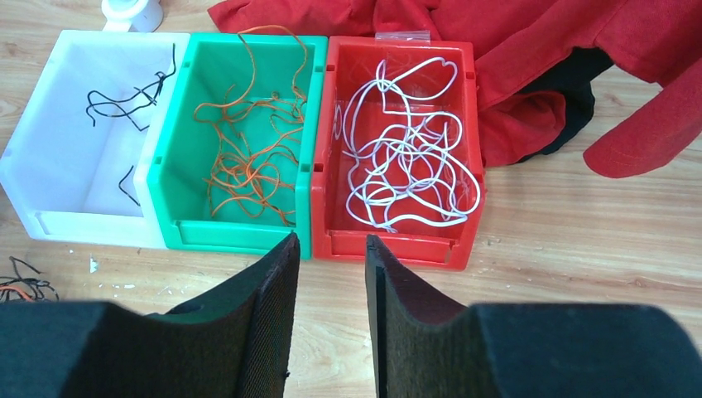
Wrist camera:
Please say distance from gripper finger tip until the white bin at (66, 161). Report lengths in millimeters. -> 303 millimeters
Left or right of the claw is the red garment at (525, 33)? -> Right
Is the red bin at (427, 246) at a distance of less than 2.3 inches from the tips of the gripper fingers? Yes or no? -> No
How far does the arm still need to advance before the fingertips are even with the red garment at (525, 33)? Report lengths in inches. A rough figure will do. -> 5 inches
